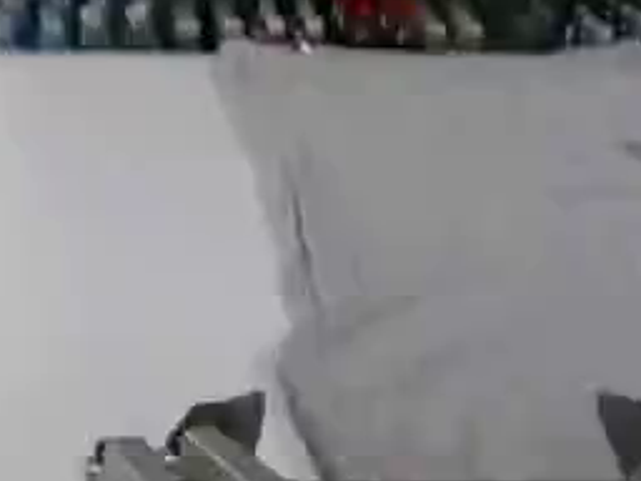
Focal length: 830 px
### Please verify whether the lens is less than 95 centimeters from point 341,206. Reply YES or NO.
YES

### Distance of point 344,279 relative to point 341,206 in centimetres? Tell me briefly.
Close to 7.2 centimeters.

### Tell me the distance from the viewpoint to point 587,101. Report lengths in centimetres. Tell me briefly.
Around 62.5 centimeters.

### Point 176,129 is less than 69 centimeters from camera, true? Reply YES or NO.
YES

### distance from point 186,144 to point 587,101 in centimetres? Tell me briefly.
Estimated: 31.1 centimeters.

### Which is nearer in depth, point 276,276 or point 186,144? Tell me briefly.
The nearer one is point 276,276.

